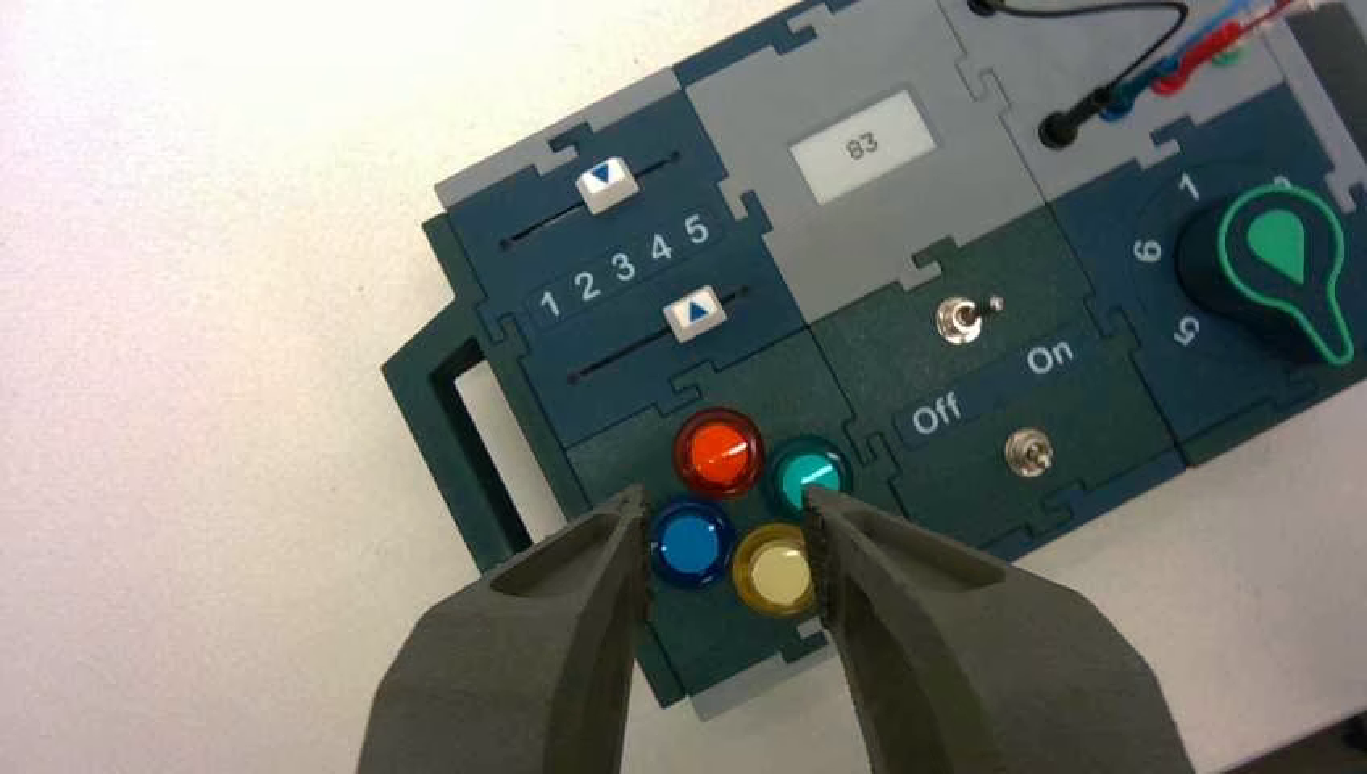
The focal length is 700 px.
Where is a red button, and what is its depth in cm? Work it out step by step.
Pixel: (719, 447)
Edge pixels: (674, 452), (763, 452)
Size in the image = 763 - 674 = 89 px
Physical size: about 3.1 cm
Distance = focal length * physical size / size in the image = 700 * 3.1 / 89 = 24.4 cm
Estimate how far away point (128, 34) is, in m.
0.357
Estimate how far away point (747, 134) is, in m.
0.258
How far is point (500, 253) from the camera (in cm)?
25.8
